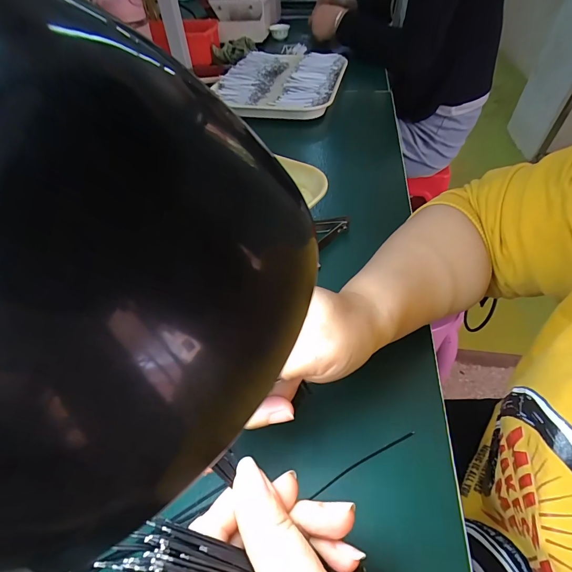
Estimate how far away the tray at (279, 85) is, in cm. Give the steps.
Edges: (212, 86), (338, 89)
Physical span ≈ 24.1 cm
Span in pixels = √((338 - 212)² + (89 - 86)²) = 126 px
Focal length ≈ 330 px
Depth = focal length · physical span / span in pixels = 330 · 24.1 / 126 = 63.1 cm
